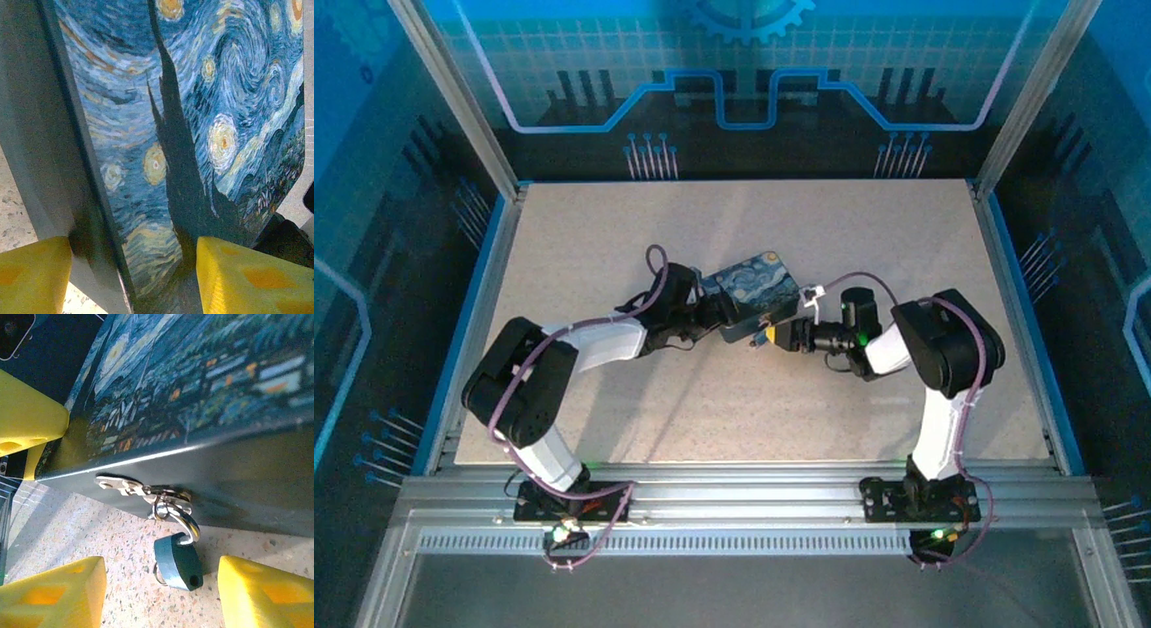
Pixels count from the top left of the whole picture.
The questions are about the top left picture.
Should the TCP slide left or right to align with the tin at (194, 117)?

The tin at (194, 117) is positioned to the gripper's right.

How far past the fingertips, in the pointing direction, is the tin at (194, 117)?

The gripper's remaining advance to be level with the tin at (194, 117) is 1.4 centimeters.

